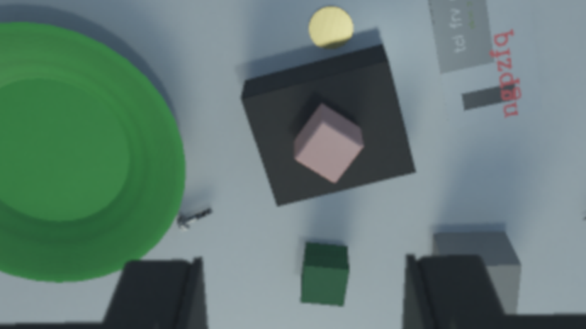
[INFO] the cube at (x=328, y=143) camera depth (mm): 356
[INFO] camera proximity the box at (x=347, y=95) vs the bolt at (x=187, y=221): box
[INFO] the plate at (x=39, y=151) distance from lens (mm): 418
